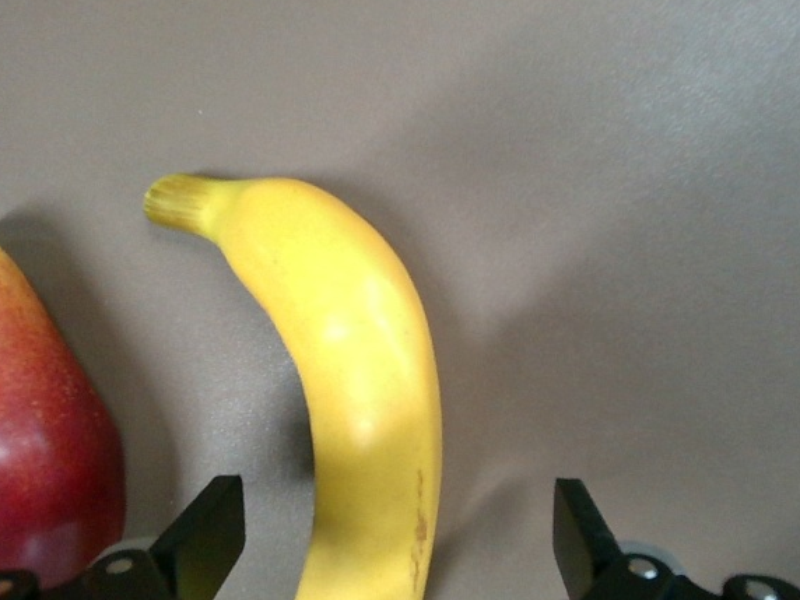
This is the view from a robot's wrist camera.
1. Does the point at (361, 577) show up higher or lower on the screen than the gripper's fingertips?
lower
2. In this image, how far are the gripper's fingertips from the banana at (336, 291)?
72 mm
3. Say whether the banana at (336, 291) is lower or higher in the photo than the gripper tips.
higher
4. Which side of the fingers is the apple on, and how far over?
87 mm to the left
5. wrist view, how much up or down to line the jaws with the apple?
17 mm up
